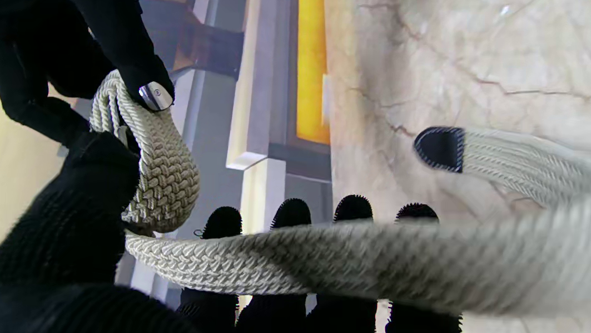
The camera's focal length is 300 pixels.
pixel [562, 182] depth (from camera) - 15 centimetres
the roll at [160, 173] depth value - 14 centimetres
pixel [565, 321] vs pixel [444, 296] farther - Pixel [565, 321]
depth reading for pixel [448, 59] - 26 centimetres
direct distance the roll at [160, 173]–pixel [448, 59] - 24 centimetres
pixel [319, 24] z distance from camera - 67 centimetres
less depth (pixel [233, 118] vs pixel [68, 225]) - Pixel [68, 225]
Euclidean pixel [68, 225]–pixel [562, 182] - 20 centimetres
